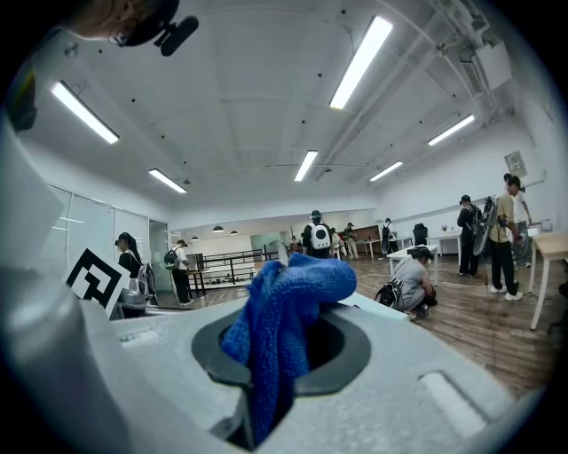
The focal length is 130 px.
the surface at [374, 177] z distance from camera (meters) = 3.6
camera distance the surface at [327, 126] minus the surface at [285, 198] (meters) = -2.0
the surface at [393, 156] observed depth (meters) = 3.2
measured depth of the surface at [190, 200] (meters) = 3.9
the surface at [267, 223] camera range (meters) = 5.6
